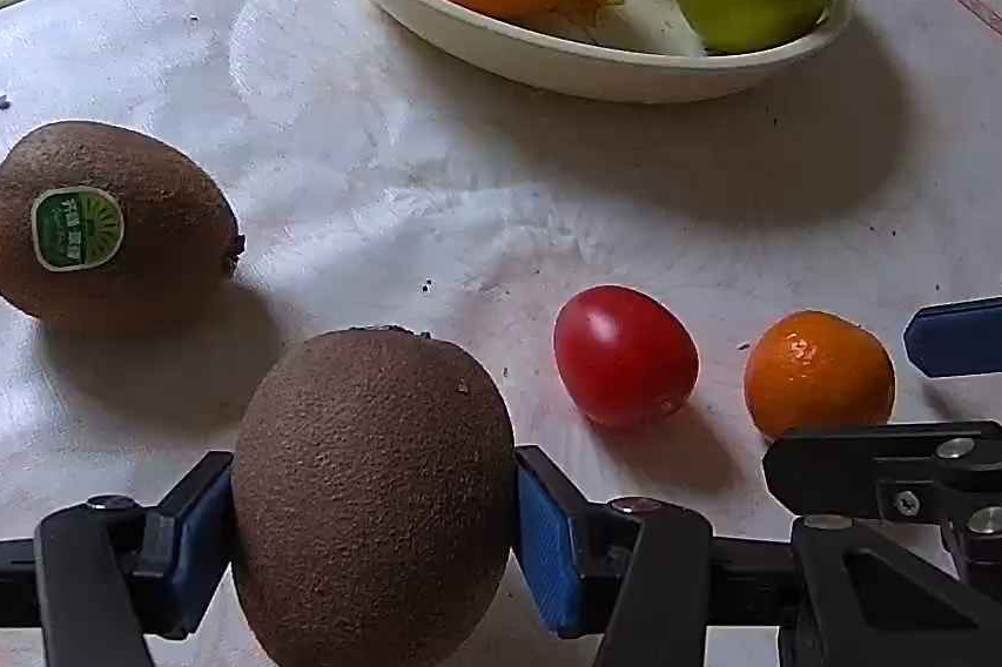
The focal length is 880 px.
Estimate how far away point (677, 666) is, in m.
0.069
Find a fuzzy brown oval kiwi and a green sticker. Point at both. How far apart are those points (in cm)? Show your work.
Fuzzy brown oval kiwi: at (375, 507), depth ≈ 12.3 cm
Green sticker: at (107, 227), depth ≈ 18.4 cm
Offset in the image plane ≈ 7.2 cm
Depth offset = 18.4 − 12.3 = 6.1 cm
Straight-line distance = √(offset in the image plane² + depth offset²) = √(7.2² + 6.1²) = 9.4 cm
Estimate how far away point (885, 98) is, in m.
0.283
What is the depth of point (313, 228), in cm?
23.2
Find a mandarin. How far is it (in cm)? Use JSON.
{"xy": [820, 371], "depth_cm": 17.5}
